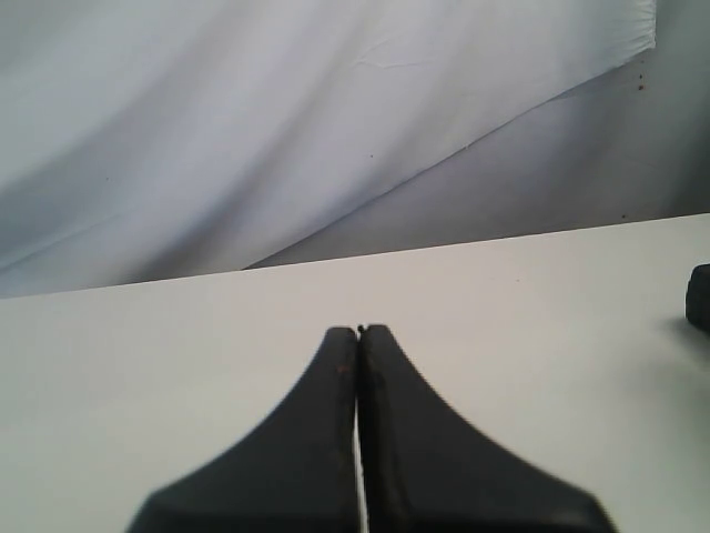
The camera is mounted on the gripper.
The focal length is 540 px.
Question: What's farther from the viewpoint: point [362, 309] or point [566, 76]?
1: point [362, 309] 2: point [566, 76]
Answer: 2

Question: In this picture, how far from the camera is point [640, 129]?
1: 99.5 centimeters 2: 821.1 centimeters 3: 201.1 centimeters 4: 406.3 centimeters
Answer: 1

Question: ok so point [41, 341] and point [356, 138], which one is further away from the camera in this shot
1: point [356, 138] 2: point [41, 341]
Answer: 1

Question: How distant is point [121, 252] from point [596, 139]?
1: 83.6 centimeters 2: 20.9 centimeters 3: 52.7 centimeters 4: 33.2 centimeters
Answer: 1

Question: What's the camera depth reading for point [121, 252]?
1: 86.6 centimeters 2: 176.9 centimeters
Answer: 1

Question: From this vantage point, how far off is point [596, 139]?
1: 51.6 centimeters 2: 99.0 centimeters 3: 26.9 centimeters 4: 14.0 centimeters
Answer: 2

Question: distance from point [566, 76] to point [640, 129]?
1: 27.5 centimeters 2: 39.5 centimeters 3: 56.7 centimeters 4: 19.1 centimeters
Answer: 4

Question: Point [41, 341] to point [362, 309], how far?
1: 33.8 centimeters 2: 68.8 centimeters 3: 140.0 centimeters
Answer: 1

